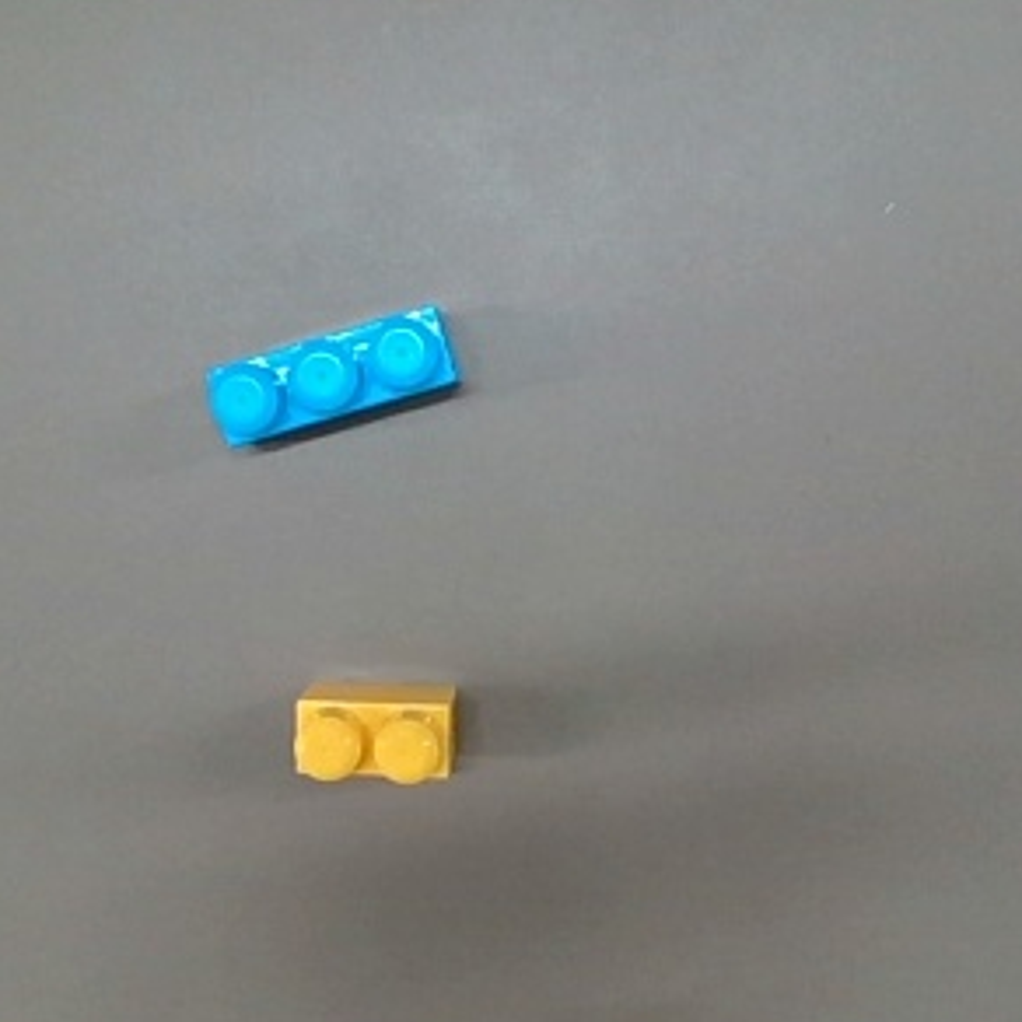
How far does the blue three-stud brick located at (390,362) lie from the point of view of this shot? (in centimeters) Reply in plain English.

The blue three-stud brick located at (390,362) has a depth from the camera of 52.2cm.

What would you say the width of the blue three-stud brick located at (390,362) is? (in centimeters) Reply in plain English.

The blue three-stud brick located at (390,362) measures 3.2cm across.

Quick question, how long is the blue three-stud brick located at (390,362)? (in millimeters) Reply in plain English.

The length of the blue three-stud brick located at (390,362) is about 94mm.

